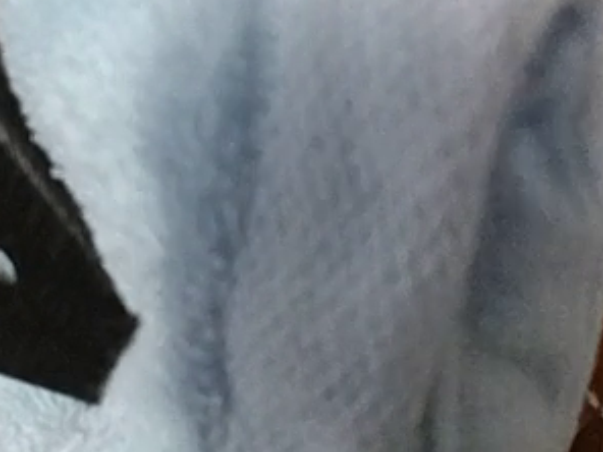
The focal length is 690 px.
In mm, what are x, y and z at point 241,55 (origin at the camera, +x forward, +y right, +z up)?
(48, -4, 12)

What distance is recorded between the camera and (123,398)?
0.207 ft

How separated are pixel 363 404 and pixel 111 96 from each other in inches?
1.23

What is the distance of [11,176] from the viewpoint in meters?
0.060

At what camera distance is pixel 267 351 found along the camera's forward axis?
0.054 m

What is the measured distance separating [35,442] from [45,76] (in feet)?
0.135

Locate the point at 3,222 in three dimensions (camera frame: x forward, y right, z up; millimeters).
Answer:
(62, -29, 0)

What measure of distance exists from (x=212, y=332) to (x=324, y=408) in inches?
0.44

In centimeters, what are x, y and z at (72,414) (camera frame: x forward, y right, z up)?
(6.9, -2.4, -2.0)

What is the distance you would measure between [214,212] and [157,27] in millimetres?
15

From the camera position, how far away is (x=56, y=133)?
0.057 m

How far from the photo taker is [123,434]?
0.062 metres

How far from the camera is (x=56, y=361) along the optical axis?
67mm

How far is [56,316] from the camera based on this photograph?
0.066 meters

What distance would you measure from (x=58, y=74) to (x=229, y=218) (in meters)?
0.019

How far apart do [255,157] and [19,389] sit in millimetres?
43

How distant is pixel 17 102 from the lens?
6.0 cm

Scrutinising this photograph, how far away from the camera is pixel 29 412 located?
0.235 feet
